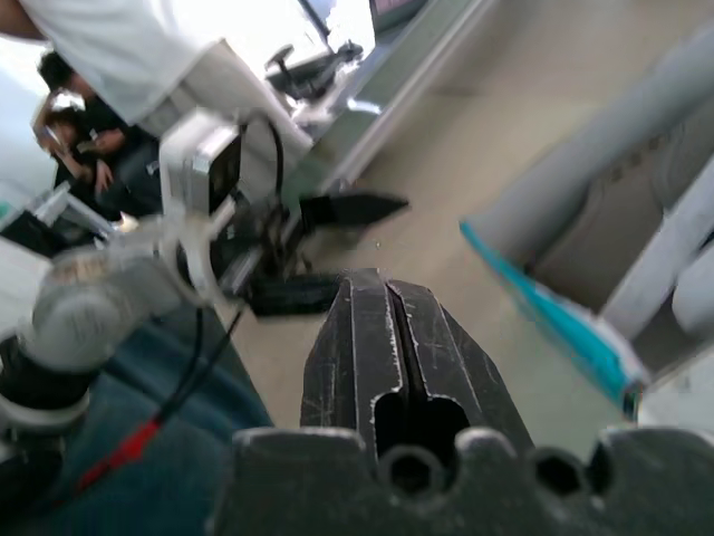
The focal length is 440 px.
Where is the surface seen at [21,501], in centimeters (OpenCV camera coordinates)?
(-23.8, 16.9, 31.4)

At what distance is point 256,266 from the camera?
0.804 ft

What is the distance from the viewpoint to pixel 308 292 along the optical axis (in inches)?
9.20

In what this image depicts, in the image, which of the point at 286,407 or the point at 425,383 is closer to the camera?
the point at 425,383

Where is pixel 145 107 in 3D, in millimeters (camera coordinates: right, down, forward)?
(-467, -361, 988)

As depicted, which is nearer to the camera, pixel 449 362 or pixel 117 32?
pixel 449 362

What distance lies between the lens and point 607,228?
0.25 m

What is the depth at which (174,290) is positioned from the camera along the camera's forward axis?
0.899 feet

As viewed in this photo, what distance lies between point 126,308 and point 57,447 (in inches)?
5.33

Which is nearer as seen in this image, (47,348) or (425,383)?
(425,383)

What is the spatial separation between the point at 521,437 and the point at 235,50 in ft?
3.67

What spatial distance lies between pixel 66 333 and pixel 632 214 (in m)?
0.35

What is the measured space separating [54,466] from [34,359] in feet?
0.33

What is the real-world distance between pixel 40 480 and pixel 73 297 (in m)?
0.16

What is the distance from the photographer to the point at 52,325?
27.0 cm

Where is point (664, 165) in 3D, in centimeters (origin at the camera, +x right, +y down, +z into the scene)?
(17.5, -5.7, 24.4)

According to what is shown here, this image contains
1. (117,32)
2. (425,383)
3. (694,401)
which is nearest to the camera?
(425,383)

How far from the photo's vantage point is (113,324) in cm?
28.1

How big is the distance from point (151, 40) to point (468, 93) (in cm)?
76.1

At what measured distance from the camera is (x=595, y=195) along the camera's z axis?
0.25 metres

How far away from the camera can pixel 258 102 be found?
3.300 ft

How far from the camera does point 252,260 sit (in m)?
0.24

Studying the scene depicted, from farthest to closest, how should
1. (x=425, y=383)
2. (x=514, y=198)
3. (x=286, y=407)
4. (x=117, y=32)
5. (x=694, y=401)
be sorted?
(x=117, y=32) → (x=286, y=407) → (x=514, y=198) → (x=694, y=401) → (x=425, y=383)
